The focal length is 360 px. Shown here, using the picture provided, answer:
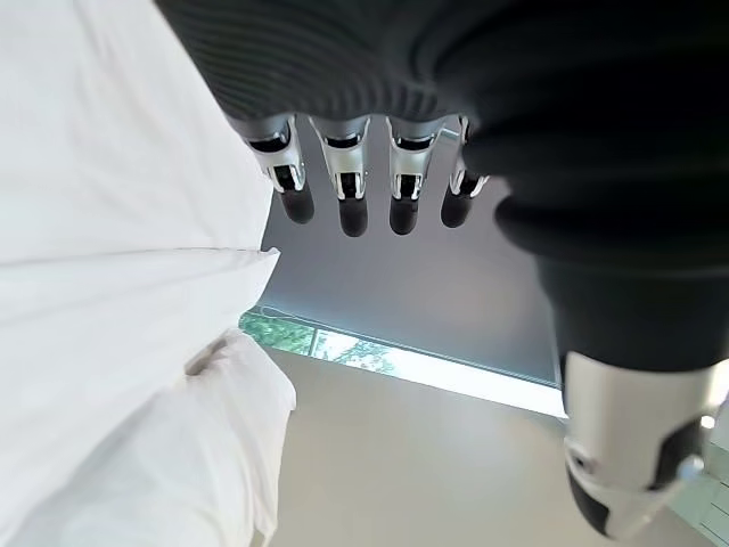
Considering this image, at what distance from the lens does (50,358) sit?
0.306 metres

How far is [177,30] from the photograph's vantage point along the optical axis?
64mm

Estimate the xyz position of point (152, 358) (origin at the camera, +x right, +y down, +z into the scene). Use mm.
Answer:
(-304, 89, 494)

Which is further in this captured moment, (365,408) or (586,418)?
(365,408)

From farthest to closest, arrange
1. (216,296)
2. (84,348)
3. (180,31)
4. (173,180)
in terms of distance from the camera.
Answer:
(216,296) > (173,180) > (84,348) > (180,31)

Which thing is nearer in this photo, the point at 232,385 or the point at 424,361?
the point at 232,385

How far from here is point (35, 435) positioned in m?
0.310

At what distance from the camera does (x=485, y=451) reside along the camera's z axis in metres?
1.239

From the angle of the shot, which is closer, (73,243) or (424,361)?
(73,243)

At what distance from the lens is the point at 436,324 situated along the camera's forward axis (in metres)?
1.545

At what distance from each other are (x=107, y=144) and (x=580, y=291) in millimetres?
391

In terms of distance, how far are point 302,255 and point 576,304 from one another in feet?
4.449

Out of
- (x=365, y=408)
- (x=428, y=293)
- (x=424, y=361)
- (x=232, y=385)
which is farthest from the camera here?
(x=424, y=361)

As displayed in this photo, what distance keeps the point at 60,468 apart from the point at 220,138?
1.484 feet

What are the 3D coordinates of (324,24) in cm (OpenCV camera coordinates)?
(-0.8, -4.3, 5.6)

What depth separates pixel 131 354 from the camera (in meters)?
0.439

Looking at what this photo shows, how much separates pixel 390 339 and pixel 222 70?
1.485 meters

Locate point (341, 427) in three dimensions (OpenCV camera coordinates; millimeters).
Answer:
(-92, 393, 1047)

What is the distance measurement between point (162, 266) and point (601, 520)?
1.636 ft

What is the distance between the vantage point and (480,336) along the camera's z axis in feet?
5.226

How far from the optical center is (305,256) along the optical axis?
137.8 centimetres

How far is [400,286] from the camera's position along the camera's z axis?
4.823 feet

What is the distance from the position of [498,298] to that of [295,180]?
1.519m
